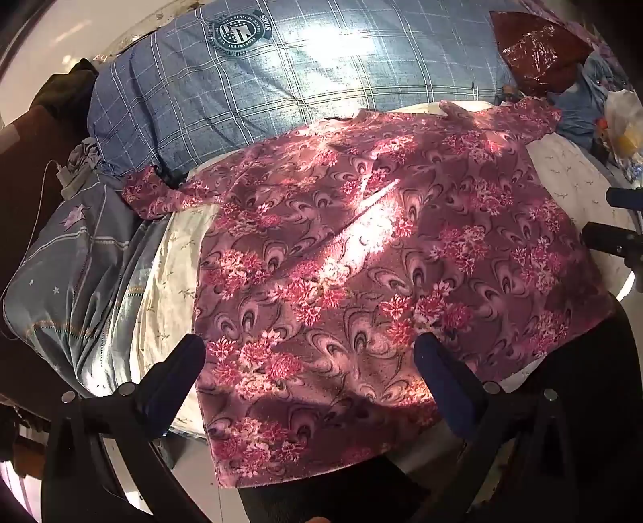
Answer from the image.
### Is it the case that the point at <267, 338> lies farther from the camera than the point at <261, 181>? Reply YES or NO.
NO.

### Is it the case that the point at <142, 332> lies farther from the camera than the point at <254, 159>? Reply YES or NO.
NO.

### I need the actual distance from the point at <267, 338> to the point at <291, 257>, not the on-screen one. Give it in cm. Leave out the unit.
8.1

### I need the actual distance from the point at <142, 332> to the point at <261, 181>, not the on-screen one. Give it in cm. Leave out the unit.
26.4

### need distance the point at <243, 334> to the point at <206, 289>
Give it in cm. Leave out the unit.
6.9

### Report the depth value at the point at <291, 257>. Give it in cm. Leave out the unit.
24.0

